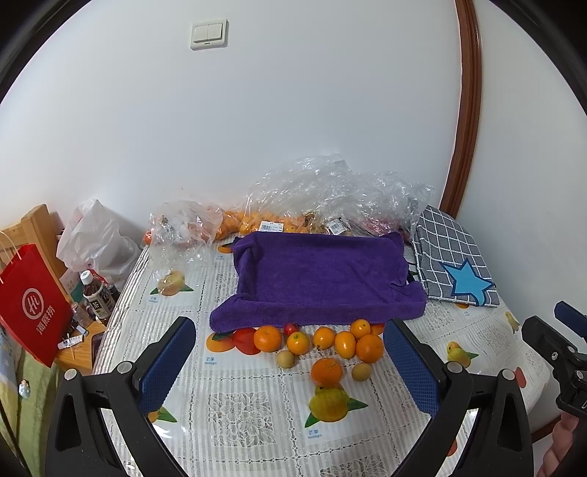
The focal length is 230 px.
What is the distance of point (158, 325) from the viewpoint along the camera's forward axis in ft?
1.046

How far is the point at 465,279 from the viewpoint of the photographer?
419mm

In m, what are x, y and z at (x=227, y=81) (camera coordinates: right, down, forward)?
(-0.154, -0.423, 0.416)

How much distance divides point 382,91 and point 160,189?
2.238 feet

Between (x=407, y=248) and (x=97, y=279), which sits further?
(x=407, y=248)

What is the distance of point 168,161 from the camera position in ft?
1.652

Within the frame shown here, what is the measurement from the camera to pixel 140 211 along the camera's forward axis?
0.563m

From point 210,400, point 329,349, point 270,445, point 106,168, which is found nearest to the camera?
point 270,445

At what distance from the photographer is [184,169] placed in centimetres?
52.7

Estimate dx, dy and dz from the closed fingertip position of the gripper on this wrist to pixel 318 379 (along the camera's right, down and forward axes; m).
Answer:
(0.036, 0.124, 0.122)

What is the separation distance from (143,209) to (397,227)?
0.715 m

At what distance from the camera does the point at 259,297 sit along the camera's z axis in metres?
0.387

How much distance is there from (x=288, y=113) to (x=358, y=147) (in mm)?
217

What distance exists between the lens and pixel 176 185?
545 millimetres

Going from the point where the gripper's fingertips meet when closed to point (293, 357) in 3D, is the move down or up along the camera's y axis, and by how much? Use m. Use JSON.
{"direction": "down", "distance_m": 0.107}

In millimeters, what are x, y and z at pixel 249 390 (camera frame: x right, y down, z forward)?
(-53, 179, 254)

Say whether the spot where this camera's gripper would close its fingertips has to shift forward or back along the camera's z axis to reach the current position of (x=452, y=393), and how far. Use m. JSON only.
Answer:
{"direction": "back", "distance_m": 0.081}

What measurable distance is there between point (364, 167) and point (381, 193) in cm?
14.1

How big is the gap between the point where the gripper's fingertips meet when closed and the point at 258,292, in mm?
273

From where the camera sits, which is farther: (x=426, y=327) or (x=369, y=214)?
(x=369, y=214)

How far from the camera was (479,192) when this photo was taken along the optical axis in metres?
0.539

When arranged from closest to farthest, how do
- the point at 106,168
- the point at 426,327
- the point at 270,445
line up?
the point at 270,445, the point at 426,327, the point at 106,168

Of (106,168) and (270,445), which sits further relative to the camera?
(106,168)

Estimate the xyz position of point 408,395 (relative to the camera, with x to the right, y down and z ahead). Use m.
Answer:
(0.169, 0.202, 0.241)

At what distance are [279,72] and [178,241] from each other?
472 millimetres

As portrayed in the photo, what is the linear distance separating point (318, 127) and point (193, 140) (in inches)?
12.83

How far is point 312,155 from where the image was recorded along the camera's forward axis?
563 millimetres
